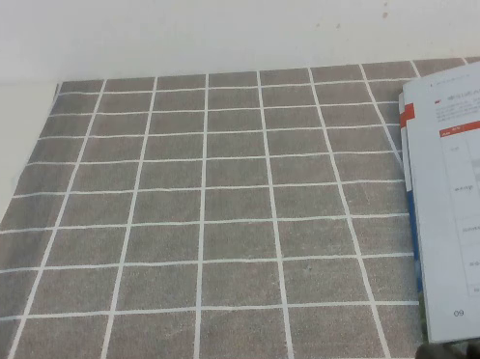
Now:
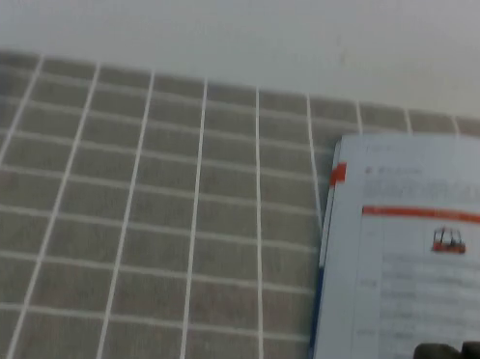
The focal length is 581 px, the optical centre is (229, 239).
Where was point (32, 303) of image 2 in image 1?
[127, 261]
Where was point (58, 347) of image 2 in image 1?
[158, 292]
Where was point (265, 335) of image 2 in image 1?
[364, 256]
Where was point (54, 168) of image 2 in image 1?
[129, 157]
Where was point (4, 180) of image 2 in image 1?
[86, 172]
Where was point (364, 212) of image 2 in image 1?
[442, 134]
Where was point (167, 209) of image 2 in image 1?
[241, 171]
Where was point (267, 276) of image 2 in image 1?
[354, 209]
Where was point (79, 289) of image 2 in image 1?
[169, 244]
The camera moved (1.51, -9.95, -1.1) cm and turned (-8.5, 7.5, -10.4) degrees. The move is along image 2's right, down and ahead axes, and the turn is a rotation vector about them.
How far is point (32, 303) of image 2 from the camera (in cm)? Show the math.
Same point in image 1: (127, 261)
Lens distortion: small
With the camera's turn undone = (127, 261) rotated by (8.5, -7.5, 10.4) degrees = (51, 147)
Disparity in y = 147 - 303 = -156 px
Pixels from centre = 147 - 239 = -92 px
Depth = (focal length * move down - pixels from centre * move ahead) / disparity = (581 * (-9.95) - (-92) * (-1.1)) / (-156) = (-5780.95 - 101.2) / (-156) = -5882.15 / (-156) = 37.7 cm
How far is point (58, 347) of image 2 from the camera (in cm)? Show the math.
Same point in image 1: (158, 292)
Lens distortion: small
With the camera's turn undone = (158, 292) rotated by (8.5, -7.5, 10.4) degrees = (79, 185)
Disparity in y = 185 - 347 = -162 px
Pixels from centre = 185 - 239 = -54 px
Depth = (focal length * move down - pixels from centre * move ahead) / disparity = (581 * (-9.95) - (-54) * (-1.1)) / (-162) = (-5780.95 - 59.4) / (-162) = -5840.35 / (-162) = 36.1 cm
